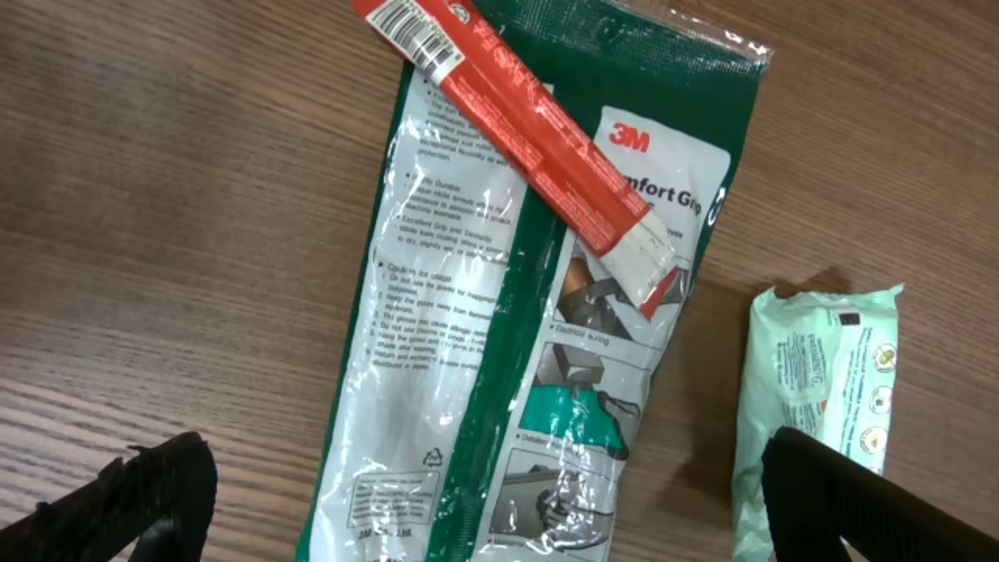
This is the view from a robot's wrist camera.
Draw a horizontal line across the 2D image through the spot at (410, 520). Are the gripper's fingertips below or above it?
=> Above.
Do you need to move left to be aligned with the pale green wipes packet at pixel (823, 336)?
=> No.
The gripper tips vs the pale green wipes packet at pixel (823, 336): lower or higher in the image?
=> Lower.
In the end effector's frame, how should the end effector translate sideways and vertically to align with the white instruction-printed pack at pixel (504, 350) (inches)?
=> Right by 0.1 in; down by 1.6 in.
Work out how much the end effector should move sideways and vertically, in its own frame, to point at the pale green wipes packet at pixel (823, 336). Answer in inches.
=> Right by 5.2 in; down by 1.5 in.
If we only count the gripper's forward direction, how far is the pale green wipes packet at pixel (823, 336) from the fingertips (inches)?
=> 4.1 in.
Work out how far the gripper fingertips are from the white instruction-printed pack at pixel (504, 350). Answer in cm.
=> 10.5 cm.
